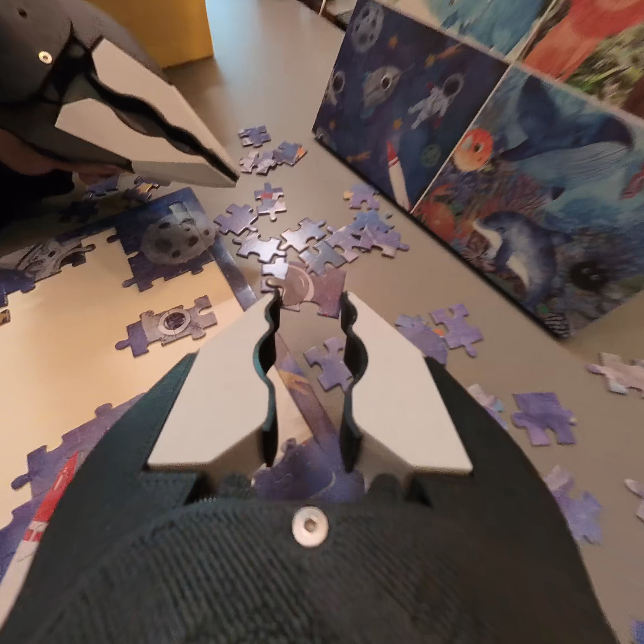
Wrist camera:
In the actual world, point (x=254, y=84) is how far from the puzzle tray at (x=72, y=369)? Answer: roughly 38.6 cm
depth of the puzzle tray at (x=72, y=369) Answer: I'd estimate 20.2 cm.
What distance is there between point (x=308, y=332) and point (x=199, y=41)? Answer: About 43.6 cm apart.
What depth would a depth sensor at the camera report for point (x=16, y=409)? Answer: Maybe 18.9 cm.
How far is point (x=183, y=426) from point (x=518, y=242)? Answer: That's roughly 24.3 cm.
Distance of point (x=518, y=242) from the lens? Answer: 21.9 cm from the camera.
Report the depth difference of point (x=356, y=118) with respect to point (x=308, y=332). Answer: By about 6.0 cm.
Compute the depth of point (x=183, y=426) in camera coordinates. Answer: About 7.0 cm from the camera.
